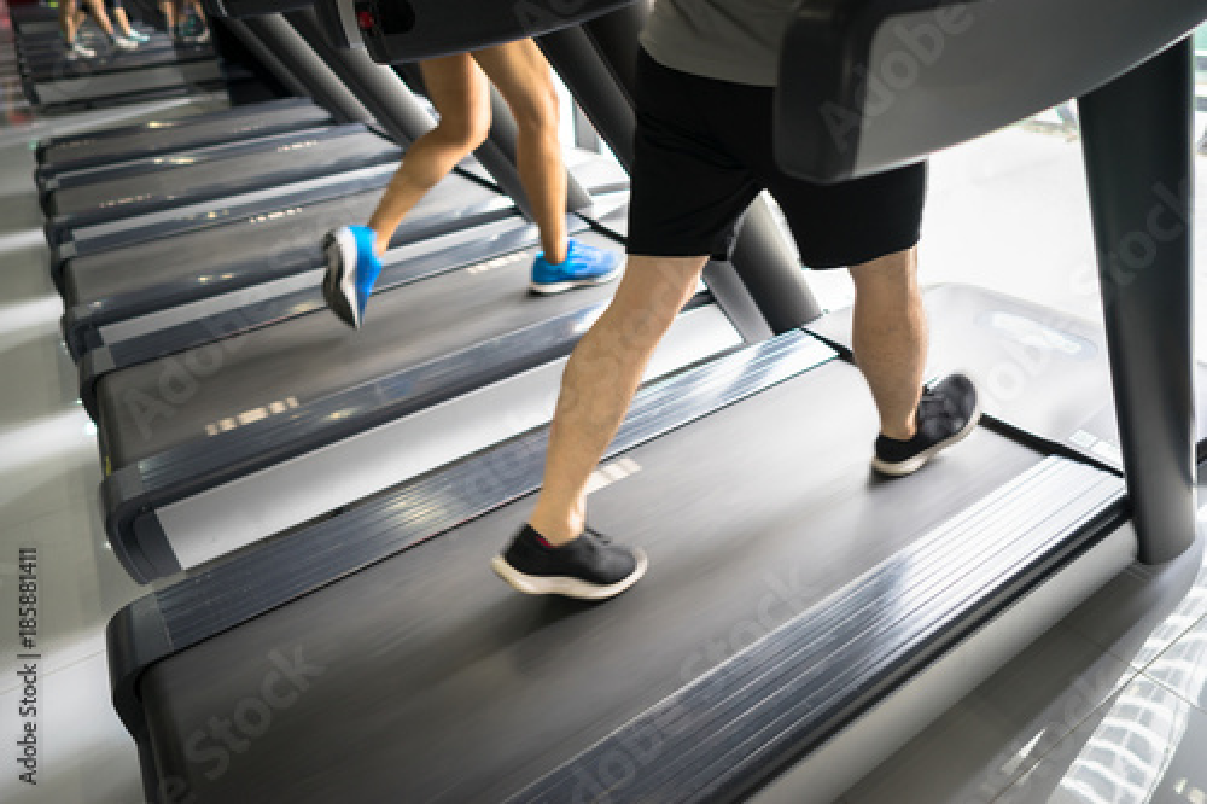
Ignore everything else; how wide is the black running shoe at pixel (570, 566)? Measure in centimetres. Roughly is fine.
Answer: The black running shoe at pixel (570, 566) is approximately 9 centimetres in width.
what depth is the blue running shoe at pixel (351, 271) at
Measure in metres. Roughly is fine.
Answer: The blue running shoe at pixel (351, 271) appears at a camera distance of 3.17 metres.
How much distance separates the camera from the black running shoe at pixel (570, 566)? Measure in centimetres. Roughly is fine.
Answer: Looking through the camera, the black running shoe at pixel (570, 566) is about 218 centimetres away.
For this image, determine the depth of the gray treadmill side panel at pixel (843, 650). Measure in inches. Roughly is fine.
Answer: The gray treadmill side panel at pixel (843, 650) sits 81 inches from the camera.
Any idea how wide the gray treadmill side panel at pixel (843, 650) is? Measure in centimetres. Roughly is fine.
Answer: Side to side, the width of the gray treadmill side panel at pixel (843, 650) is about 17 centimetres.
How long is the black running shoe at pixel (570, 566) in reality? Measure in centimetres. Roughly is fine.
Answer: The true length of the black running shoe at pixel (570, 566), not its pixel size, is 26 centimetres.
